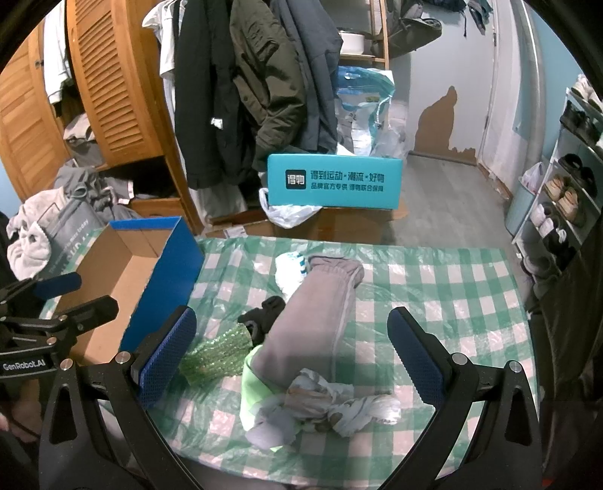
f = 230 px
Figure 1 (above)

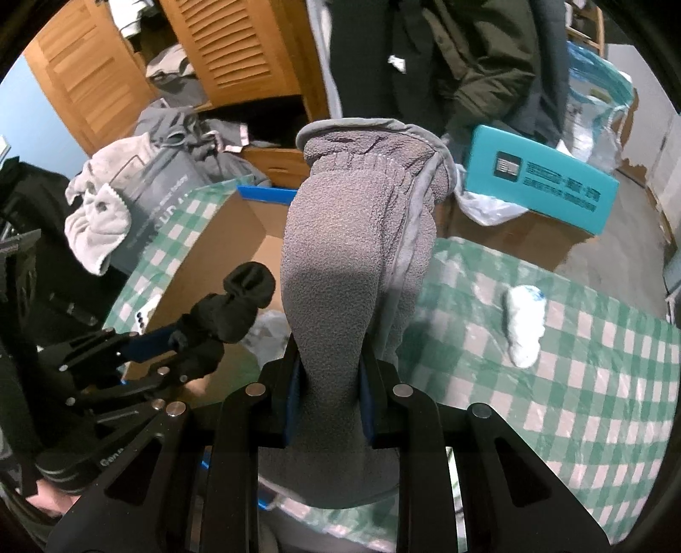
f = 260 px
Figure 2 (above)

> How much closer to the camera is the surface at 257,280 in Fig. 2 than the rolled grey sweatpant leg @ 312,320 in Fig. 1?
10.1 cm.
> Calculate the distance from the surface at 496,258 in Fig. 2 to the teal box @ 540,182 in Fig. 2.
About 23.2 cm.
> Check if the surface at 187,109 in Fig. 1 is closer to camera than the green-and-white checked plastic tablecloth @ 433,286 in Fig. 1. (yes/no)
No.
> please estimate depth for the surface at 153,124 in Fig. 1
About 62.8 cm.
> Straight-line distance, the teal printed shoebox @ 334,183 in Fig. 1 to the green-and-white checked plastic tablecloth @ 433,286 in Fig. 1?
About 33.7 cm.
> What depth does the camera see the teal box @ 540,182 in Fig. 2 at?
About 34.4 cm.
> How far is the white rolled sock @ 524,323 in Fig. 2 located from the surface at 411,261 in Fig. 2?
About 21.8 cm.
